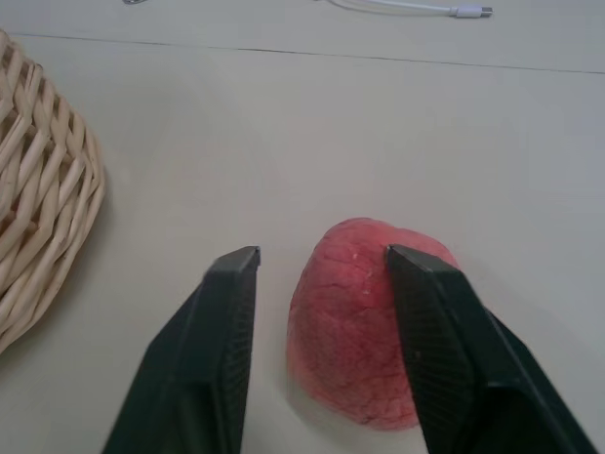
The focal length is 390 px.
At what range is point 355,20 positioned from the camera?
285 millimetres

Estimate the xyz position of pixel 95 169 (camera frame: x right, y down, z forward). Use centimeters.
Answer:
(-8.7, -2.4, 16.0)

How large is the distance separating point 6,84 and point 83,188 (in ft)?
0.140

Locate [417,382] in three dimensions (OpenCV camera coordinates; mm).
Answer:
(23, 32, 78)

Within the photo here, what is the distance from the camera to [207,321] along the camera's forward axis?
66mm

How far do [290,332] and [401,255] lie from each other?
0.144 feet

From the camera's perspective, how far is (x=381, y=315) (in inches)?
3.72

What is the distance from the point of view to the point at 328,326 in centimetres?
9.8

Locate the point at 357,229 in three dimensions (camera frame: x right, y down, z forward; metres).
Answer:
(0.016, 0.001, 0.110)

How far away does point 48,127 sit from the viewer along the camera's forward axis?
0.456ft

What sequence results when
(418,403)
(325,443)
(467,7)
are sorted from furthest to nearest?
1. (467,7)
2. (325,443)
3. (418,403)

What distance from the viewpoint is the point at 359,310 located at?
96 millimetres

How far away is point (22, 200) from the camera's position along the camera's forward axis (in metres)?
0.124

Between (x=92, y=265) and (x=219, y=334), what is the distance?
12.1cm

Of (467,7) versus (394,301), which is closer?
(394,301)

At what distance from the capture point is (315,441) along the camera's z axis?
0.371 ft

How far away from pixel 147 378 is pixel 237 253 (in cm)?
3.2

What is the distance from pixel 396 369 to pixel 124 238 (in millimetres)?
129

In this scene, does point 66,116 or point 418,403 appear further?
point 66,116

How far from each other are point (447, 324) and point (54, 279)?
13.4 cm

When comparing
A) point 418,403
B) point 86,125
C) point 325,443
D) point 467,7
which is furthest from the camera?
point 467,7

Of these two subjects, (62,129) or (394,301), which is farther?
(62,129)

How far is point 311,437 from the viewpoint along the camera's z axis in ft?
0.374
